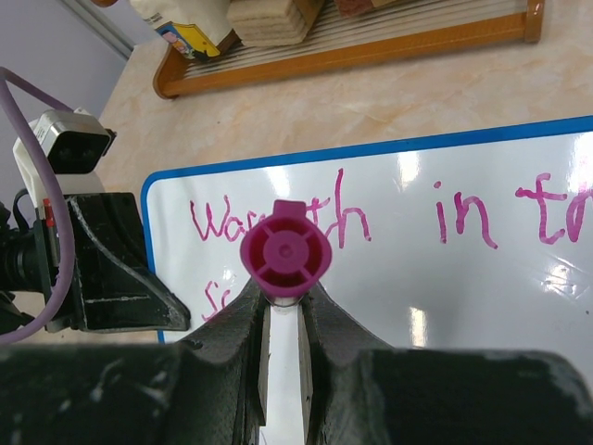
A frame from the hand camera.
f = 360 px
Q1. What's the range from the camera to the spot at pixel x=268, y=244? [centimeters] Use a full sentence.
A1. The spot at pixel x=268, y=244 sits 7.6cm from the camera.

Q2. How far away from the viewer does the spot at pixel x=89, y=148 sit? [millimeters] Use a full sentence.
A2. The camera sees the spot at pixel x=89, y=148 at a depth of 271mm.

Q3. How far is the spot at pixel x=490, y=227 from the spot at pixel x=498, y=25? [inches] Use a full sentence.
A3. The segment joining the spot at pixel x=490, y=227 and the spot at pixel x=498, y=25 has a length of 9.9in.

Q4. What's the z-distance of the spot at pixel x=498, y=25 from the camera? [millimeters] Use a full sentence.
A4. The spot at pixel x=498, y=25 is at a depth of 308mm.

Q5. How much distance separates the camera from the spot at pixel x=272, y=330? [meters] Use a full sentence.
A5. The spot at pixel x=272, y=330 appears at a camera distance of 0.220m.

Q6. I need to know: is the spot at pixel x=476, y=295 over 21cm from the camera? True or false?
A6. false

